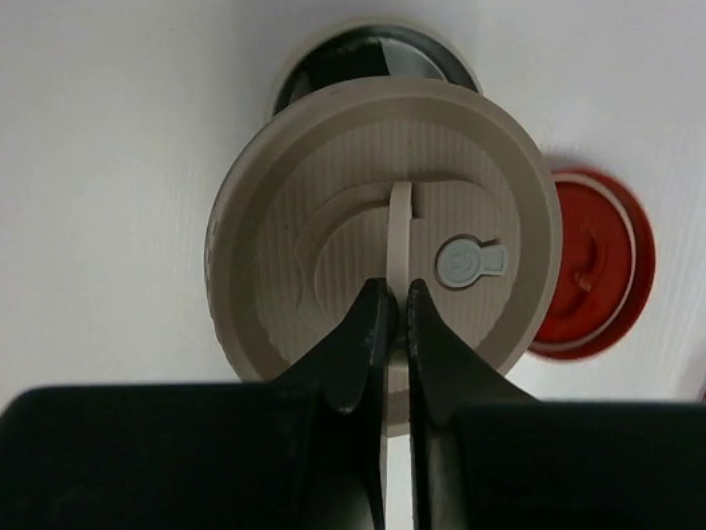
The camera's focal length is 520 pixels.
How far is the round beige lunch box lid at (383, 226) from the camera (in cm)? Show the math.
True size ≈ 10.9 cm
Edge pixels: (207, 231), (561, 221)
Size in pixels = sqrt((561 - 207)^2 + (231 - 221)^2) = 354 px
Depth = focal length * true size / size in pixels = 520 * 10.9 / 354 = 16.0 cm
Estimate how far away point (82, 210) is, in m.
0.300
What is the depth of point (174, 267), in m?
0.316
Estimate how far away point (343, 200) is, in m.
0.156
